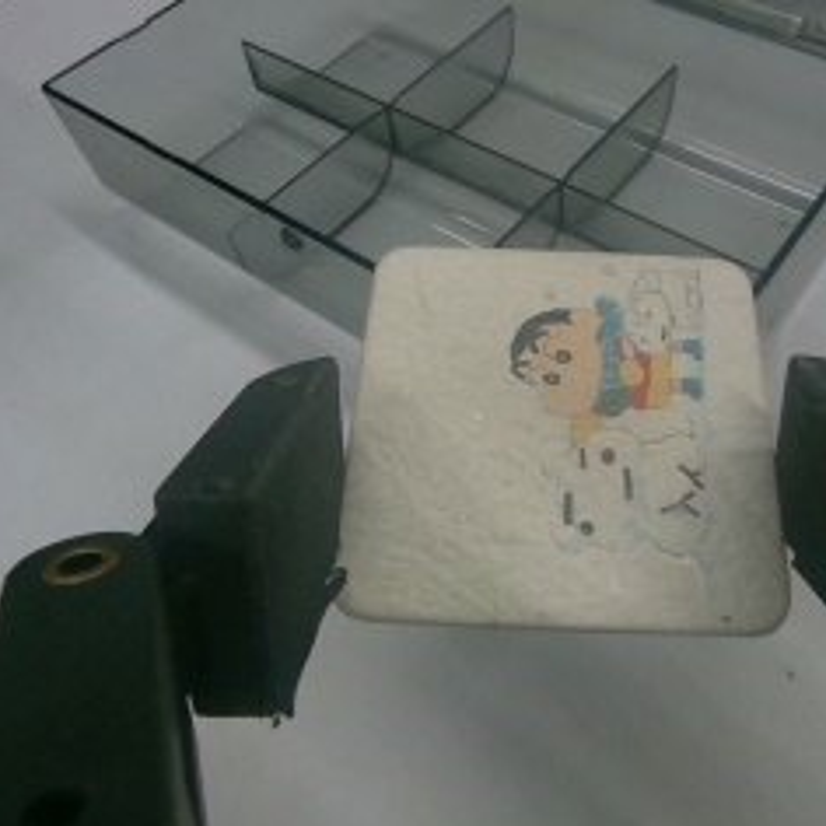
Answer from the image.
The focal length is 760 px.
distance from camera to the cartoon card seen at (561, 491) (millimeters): 90
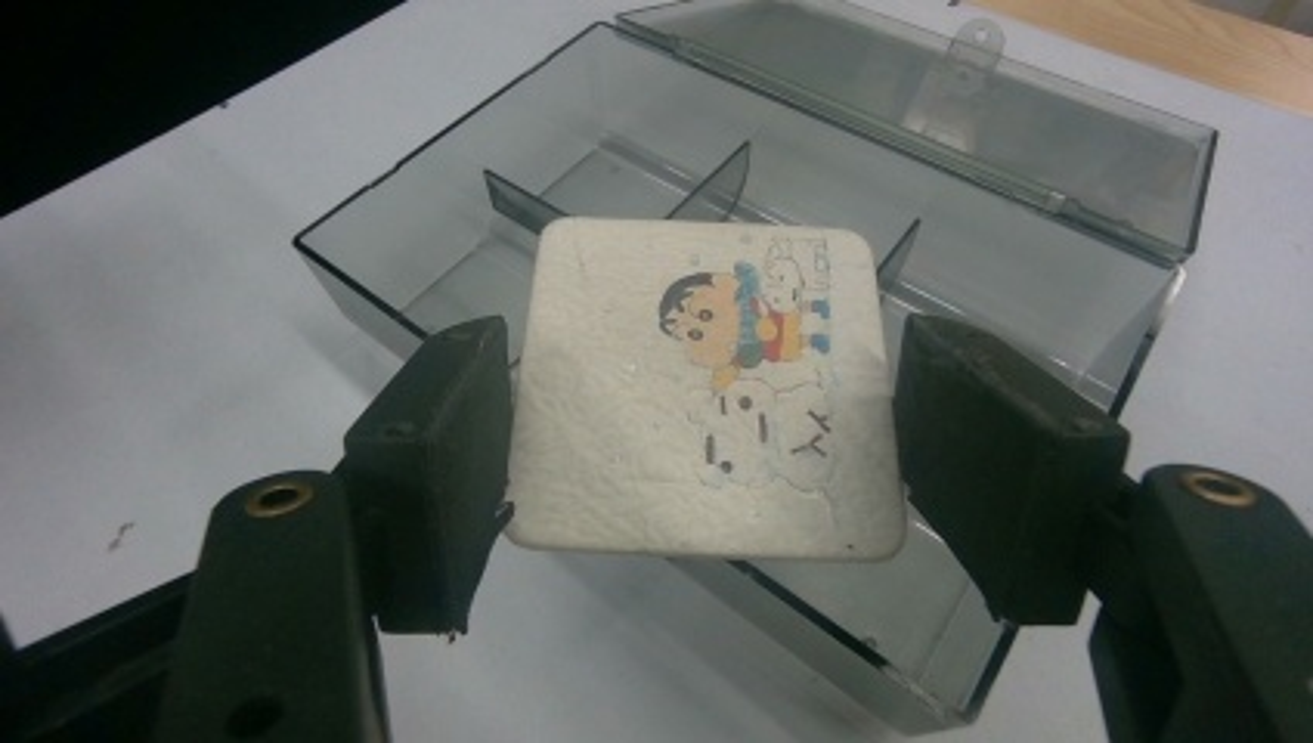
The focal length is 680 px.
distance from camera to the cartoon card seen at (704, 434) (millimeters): 91
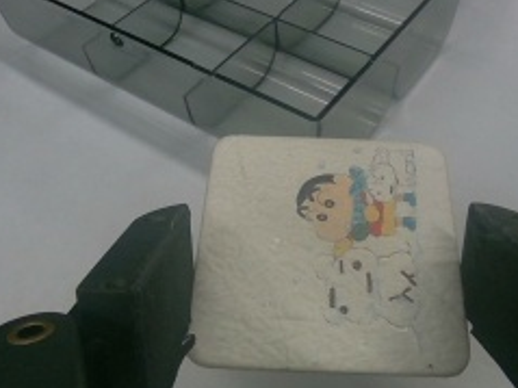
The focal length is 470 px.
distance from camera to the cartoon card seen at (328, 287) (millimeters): 91
